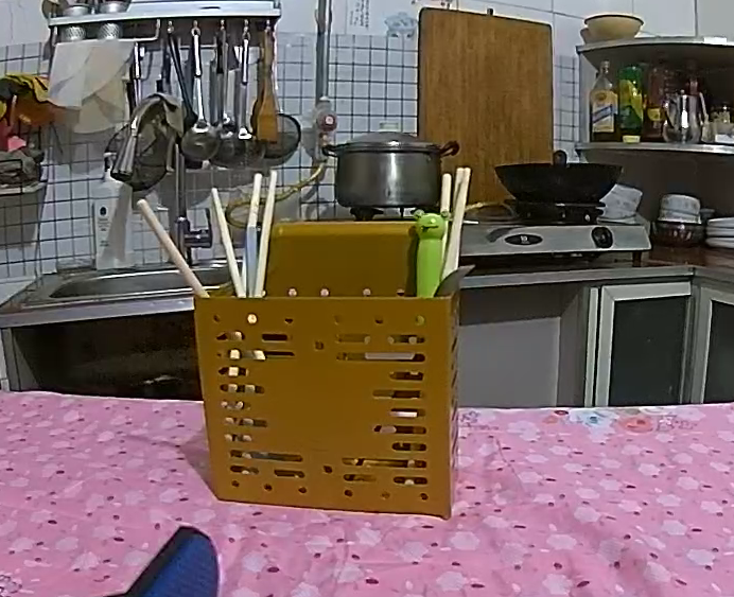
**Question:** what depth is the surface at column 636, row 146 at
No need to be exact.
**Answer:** 172 centimeters from the camera.

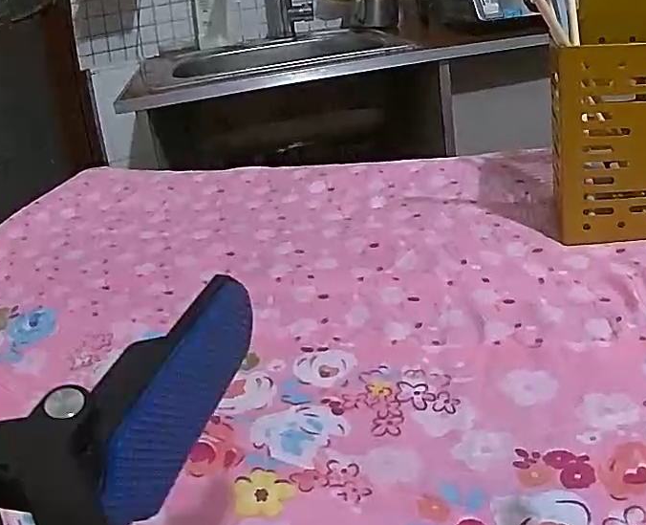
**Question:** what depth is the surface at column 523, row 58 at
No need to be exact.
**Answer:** 113 centimeters from the camera.

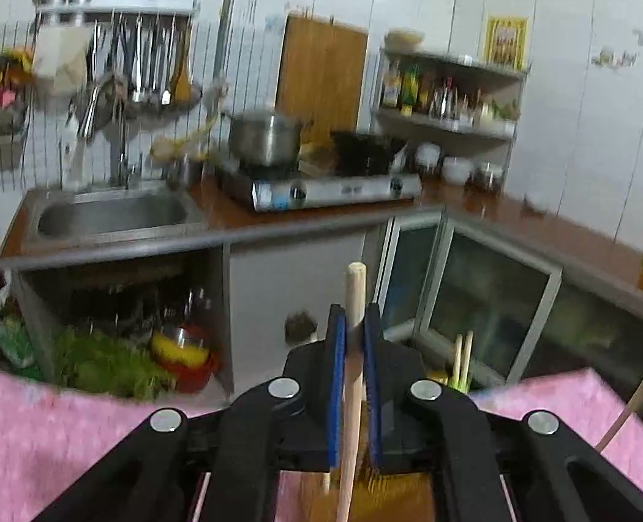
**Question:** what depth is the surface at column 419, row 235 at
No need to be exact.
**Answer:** 144 centimeters from the camera.

